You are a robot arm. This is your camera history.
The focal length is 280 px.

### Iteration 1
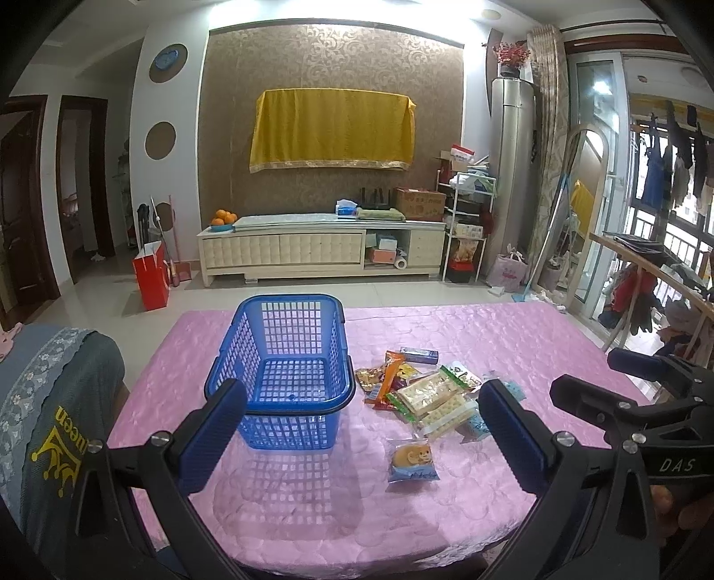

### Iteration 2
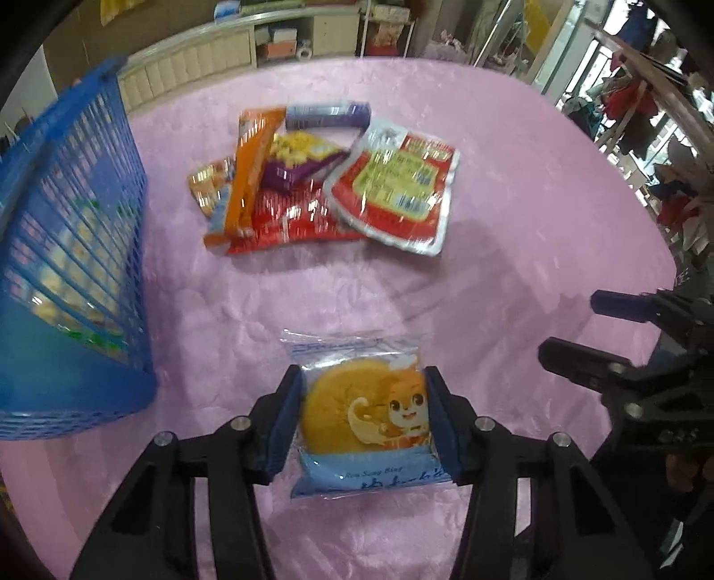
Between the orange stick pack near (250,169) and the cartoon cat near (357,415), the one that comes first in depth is the cartoon cat.
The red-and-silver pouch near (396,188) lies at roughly 18.4 centimeters from the camera.
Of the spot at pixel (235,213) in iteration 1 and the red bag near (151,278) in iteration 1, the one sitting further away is the spot at pixel (235,213) in iteration 1.
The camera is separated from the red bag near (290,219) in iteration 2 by 16.4 centimeters.
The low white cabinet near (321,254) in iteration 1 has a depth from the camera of 176.1 centimeters.
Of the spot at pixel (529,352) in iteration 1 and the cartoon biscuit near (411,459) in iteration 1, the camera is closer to the cartoon biscuit near (411,459) in iteration 1.
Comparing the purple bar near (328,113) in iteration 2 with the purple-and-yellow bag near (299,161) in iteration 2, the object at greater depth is the purple bar.
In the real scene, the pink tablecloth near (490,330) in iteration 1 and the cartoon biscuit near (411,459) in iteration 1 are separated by 44.6 centimeters, point to point.
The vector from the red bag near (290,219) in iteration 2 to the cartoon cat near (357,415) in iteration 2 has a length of 12.3 centimeters.
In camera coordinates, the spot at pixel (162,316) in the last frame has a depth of 13.2 centimeters.
